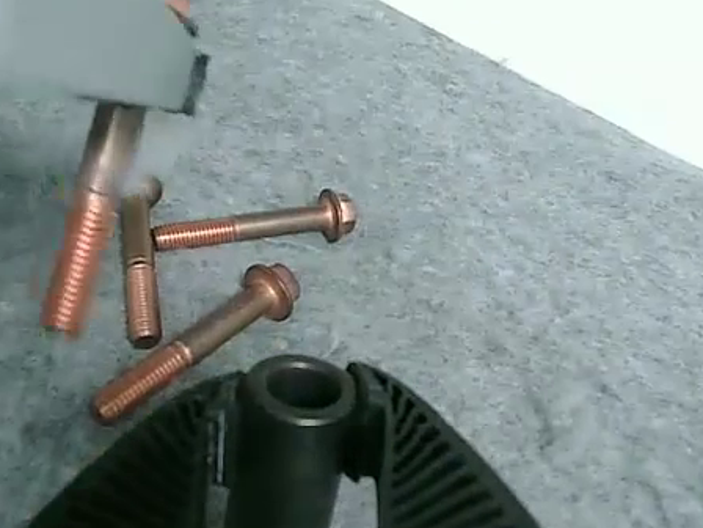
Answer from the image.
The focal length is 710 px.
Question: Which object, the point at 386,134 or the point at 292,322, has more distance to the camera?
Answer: point at 386,134

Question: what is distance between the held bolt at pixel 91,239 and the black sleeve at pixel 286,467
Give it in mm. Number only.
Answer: 61

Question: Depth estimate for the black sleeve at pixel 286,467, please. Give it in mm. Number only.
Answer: 111

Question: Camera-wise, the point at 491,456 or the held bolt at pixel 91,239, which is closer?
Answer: held bolt at pixel 91,239

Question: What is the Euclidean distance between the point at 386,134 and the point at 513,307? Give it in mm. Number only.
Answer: 115

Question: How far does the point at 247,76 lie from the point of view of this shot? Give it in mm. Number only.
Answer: 350

